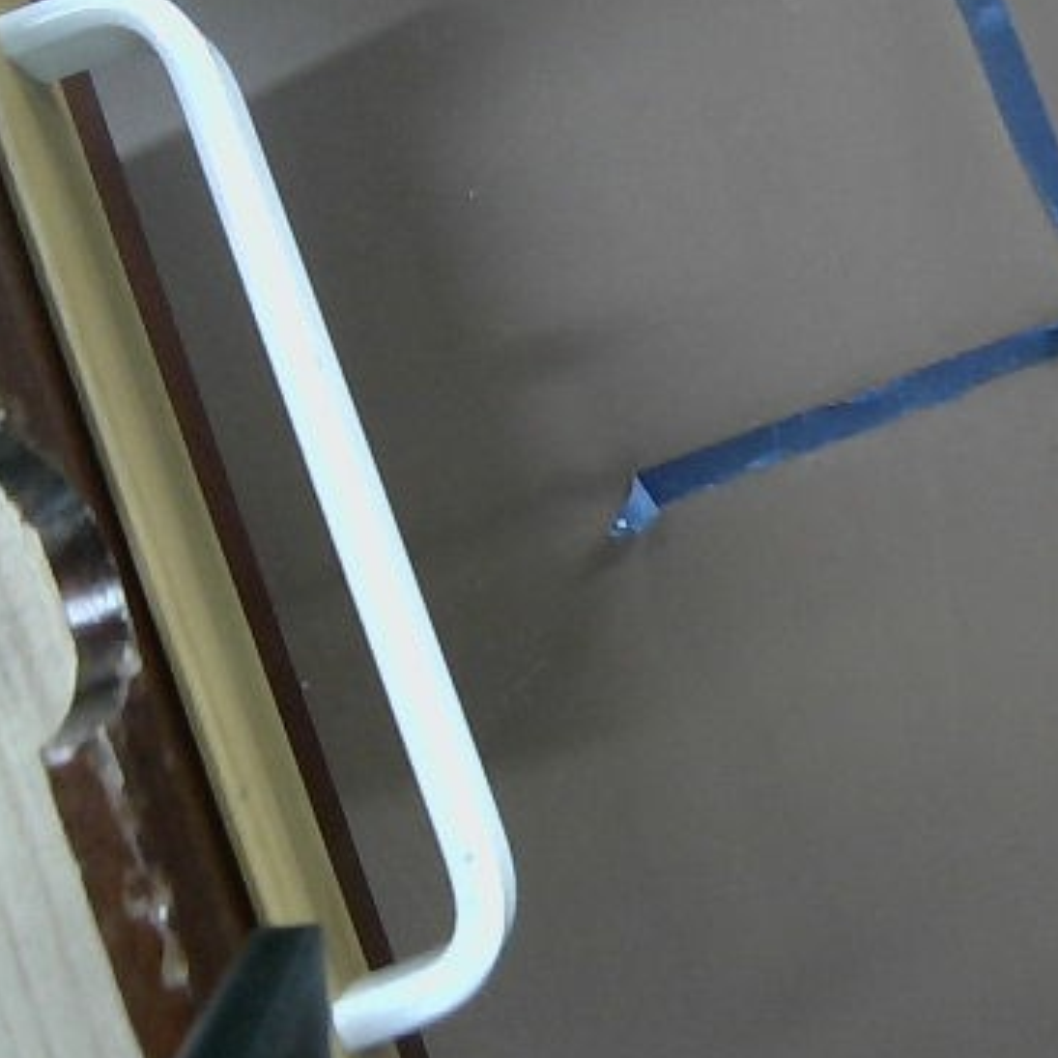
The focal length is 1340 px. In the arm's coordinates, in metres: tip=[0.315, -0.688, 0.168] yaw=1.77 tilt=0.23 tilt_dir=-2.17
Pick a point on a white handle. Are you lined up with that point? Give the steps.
White handle: pixel (76, 30)
Where the gripper would land: (791, 752)
Offset right in the picture ~ -0.099 m
Offset up in the picture ~ 0.130 m
Picture right, in the arm's axes = (cos(yaw), sin(yaw)) = (cos(1.77), sin(1.77)) = (-0.198, 0.980)
Picture up, in the arm's axes = (-sin(yaw), cos(yaw)) = (-0.980, -0.198)
Move = offset right * picture right + offset up * picture up = -0.099 * (-0.198, 0.980) + 0.130 * (-0.980, -0.198) = (-0.108, -0.123) m
Target = tip + move = (0.315, -0.688) + (-0.108, -0.123) = (0.207, -0.811) m
Distance to move = sqrt((-0.108)**2 + (-0.123)**2) = 0.164 m
Lined up (within 0.02 m)? 0.164 >= 0.02, so no
